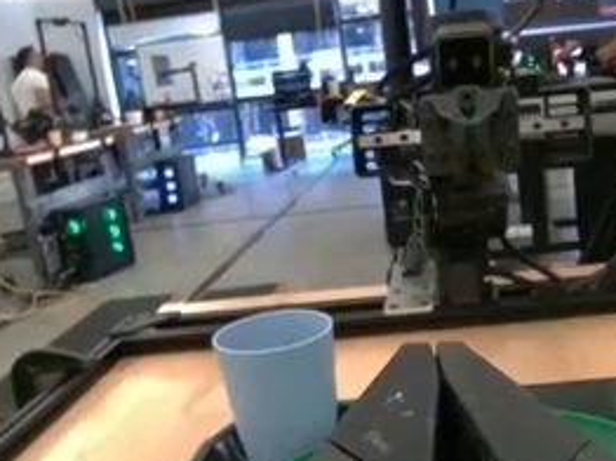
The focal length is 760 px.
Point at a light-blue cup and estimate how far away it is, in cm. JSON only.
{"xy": [292, 375], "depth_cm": 46.9}
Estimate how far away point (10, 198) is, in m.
4.56
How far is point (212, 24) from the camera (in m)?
5.66
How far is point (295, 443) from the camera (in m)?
0.48
